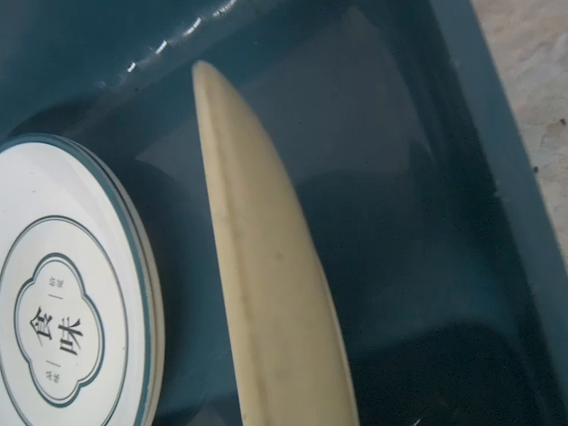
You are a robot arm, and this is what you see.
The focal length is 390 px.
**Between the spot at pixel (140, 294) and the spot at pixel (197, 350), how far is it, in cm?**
4.1

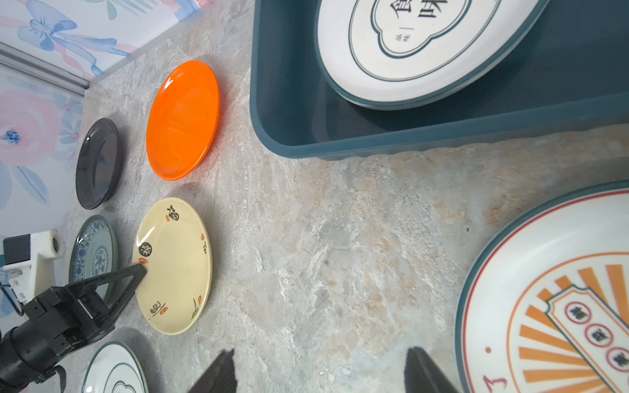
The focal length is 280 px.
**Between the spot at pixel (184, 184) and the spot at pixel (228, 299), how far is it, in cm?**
16.3

